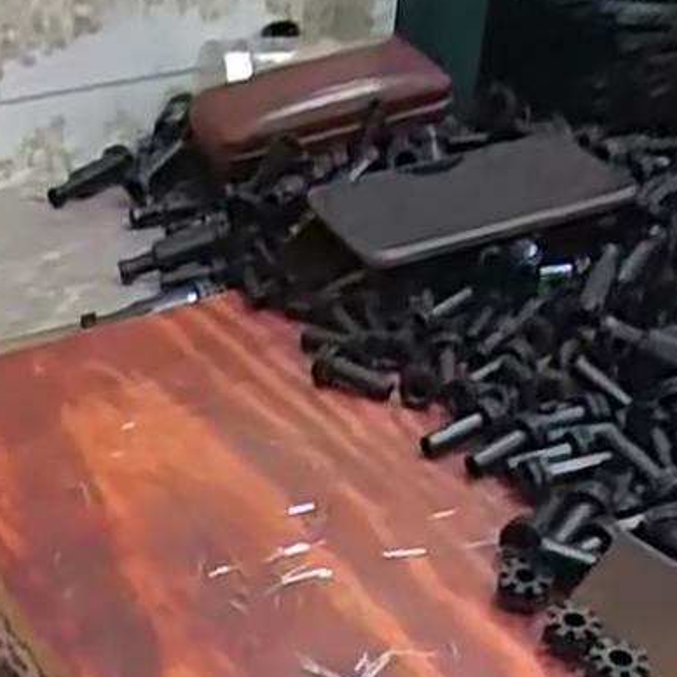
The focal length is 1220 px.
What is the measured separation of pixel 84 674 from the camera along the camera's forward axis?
1.321 ft

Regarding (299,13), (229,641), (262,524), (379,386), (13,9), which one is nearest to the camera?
(229,641)

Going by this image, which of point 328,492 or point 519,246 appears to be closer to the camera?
point 328,492

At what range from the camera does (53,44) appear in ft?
2.676

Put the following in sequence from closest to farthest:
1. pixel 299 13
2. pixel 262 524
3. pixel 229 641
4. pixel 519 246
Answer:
pixel 229 641 → pixel 262 524 → pixel 519 246 → pixel 299 13

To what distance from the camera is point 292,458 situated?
0.533 m

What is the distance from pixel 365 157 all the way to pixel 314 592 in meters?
0.344

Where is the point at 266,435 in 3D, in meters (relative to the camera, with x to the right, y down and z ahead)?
(-0.033, 0.044, 0.553)

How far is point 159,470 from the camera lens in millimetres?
524

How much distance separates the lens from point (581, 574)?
45.1 cm

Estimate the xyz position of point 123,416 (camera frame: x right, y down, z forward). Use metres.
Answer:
(-0.099, 0.036, 0.557)

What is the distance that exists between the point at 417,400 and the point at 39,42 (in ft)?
1.303

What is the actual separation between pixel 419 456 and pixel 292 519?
76 millimetres

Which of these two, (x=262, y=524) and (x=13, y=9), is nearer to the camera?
(x=262, y=524)

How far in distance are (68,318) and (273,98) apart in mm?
194

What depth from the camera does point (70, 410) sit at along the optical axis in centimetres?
55.8

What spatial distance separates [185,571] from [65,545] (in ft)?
0.162

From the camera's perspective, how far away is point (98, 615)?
42.9 cm

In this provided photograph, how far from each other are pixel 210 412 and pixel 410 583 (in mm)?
150

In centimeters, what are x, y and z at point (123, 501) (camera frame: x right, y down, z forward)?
(-8.9, 6.7, 49.6)

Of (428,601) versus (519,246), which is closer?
(428,601)

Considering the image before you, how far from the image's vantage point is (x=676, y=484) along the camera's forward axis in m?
0.507

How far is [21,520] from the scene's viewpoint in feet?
1.584
